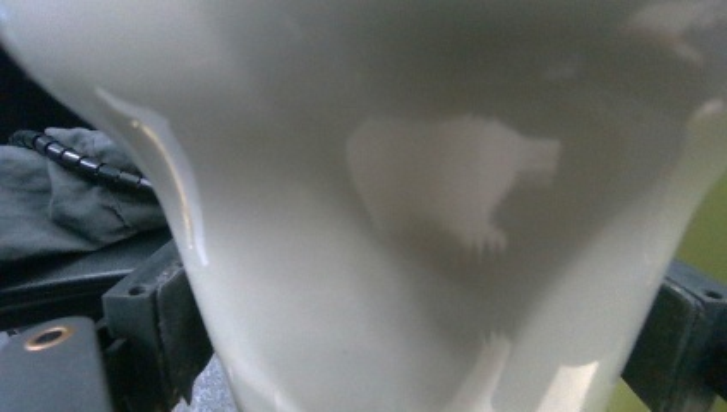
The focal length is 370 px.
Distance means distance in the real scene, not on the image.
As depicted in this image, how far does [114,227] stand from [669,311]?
0.919 feet

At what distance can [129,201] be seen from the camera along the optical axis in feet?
0.806

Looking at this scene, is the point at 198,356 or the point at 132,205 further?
the point at 132,205

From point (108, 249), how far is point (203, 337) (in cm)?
21.2

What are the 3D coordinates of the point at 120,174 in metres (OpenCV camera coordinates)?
(-0.157, -0.020, 0.240)

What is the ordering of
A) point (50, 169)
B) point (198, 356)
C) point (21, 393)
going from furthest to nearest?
point (50, 169), point (198, 356), point (21, 393)

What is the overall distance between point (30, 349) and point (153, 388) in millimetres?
19

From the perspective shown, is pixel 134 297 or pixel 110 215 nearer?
pixel 134 297

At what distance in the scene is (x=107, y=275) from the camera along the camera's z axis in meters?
0.222

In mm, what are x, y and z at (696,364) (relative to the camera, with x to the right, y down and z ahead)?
(56, 27, 63)

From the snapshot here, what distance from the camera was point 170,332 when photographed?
6.5 centimetres

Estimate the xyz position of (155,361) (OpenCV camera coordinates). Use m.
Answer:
(-0.036, 0.027, 0.064)

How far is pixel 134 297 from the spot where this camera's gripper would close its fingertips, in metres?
0.070

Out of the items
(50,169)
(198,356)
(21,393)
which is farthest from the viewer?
(50,169)

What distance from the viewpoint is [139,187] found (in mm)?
247

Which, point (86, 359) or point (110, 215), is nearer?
point (86, 359)

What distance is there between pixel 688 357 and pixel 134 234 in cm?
28.4

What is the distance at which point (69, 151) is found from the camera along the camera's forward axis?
0.771 feet

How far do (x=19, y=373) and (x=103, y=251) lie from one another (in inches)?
8.70

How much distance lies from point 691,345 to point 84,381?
0.093m

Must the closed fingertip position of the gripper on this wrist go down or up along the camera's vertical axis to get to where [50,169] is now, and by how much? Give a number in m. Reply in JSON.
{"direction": "up", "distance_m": 0.030}

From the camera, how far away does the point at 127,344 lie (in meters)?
0.063

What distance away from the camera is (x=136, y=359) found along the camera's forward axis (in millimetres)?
64

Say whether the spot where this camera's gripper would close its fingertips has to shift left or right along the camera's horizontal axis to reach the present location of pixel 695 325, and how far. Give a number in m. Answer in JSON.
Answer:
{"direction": "right", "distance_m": 0.046}

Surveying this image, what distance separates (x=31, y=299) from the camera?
21.5 cm

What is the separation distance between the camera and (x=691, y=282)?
0.066m

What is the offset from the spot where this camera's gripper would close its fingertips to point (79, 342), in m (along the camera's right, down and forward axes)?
(-0.052, 0.014, -0.055)
